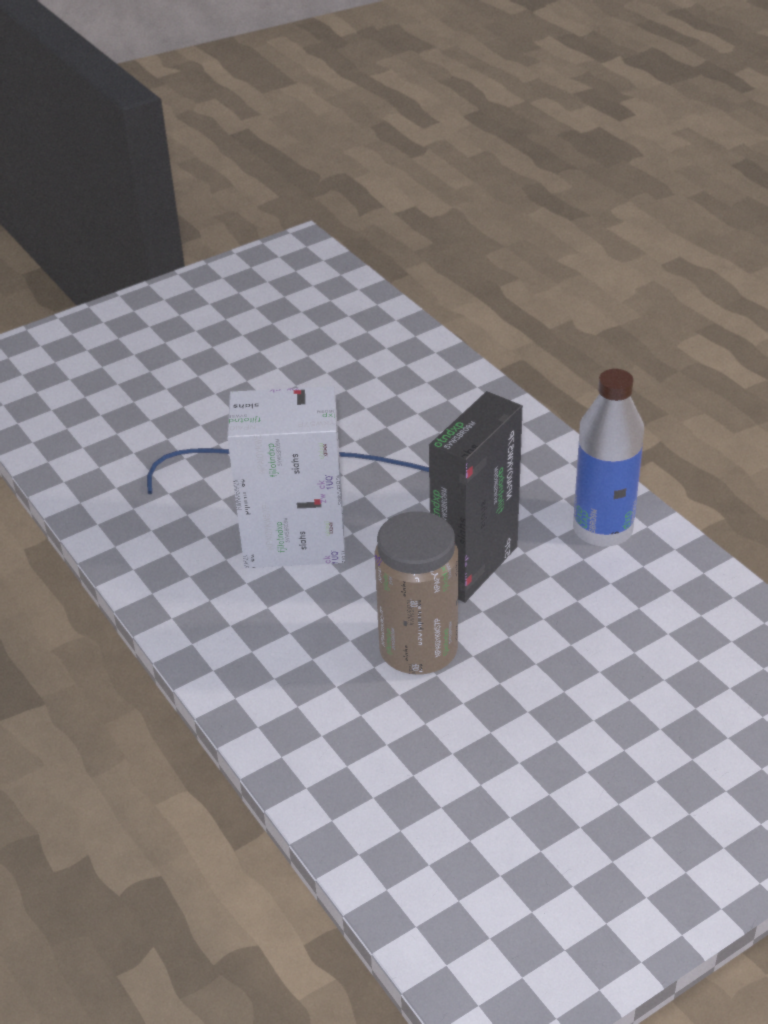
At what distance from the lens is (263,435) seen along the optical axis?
1.297m

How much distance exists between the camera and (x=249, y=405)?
52.28 inches

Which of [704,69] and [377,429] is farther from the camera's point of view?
[704,69]

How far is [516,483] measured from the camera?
1352mm

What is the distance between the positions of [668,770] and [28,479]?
70.5 centimetres

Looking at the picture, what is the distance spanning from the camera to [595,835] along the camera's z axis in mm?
1164

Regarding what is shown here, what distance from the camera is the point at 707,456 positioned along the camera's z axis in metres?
2.485

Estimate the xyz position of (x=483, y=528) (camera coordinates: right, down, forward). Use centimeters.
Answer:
(8.9, 1.5, 132.9)

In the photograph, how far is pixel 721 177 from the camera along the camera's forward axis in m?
3.169

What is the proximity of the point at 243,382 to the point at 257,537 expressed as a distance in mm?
296

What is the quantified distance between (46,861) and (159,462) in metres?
0.676

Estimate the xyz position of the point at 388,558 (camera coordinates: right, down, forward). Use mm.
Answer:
(4, 38, 1212)

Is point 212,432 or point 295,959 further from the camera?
point 295,959

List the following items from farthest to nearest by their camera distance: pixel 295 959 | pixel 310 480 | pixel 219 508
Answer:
pixel 295 959, pixel 219 508, pixel 310 480

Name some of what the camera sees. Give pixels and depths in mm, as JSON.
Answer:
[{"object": "box", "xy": [287, 476], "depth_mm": 1329}]

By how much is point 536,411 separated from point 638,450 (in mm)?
236

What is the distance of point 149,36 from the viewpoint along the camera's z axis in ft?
12.057

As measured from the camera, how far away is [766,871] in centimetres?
113.5
